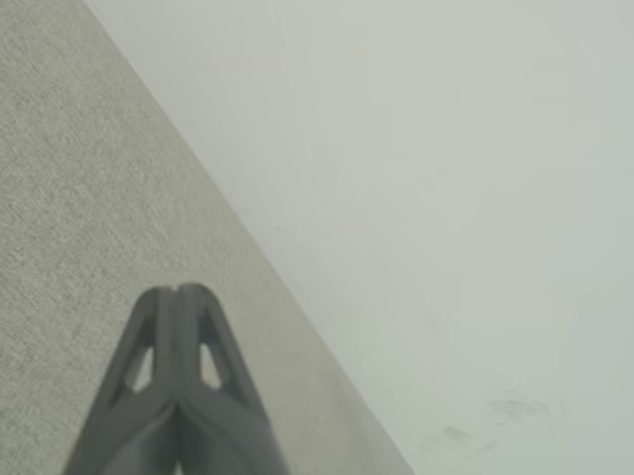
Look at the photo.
Estimate how far from the lens point <614, 177> is. Reply in plain English.
=> In this image, the depth of point <614, 177> is roughly 72.0 cm.
which one is more distant point <570, 217> or point <76, 306>
Reply in plain English.
=> Comparing point <570, 217> with point <76, 306>, the object at greater depth is point <570, 217>.
Looking at this photo, what's the depth of point <488, 104>? Reply in plain English.
=> Point <488, 104> appears at a camera distance of 66.8 cm.
Please report the distance between the lens and point <445, 11>. Reply in plain English.
=> The z-distance from the camera to point <445, 11> is 61.4 cm.
For this image, determine the depth of point <605, 165>. Reply in plain English.
=> Relative to the camera, point <605, 165> sits at a depth of 71.2 cm.
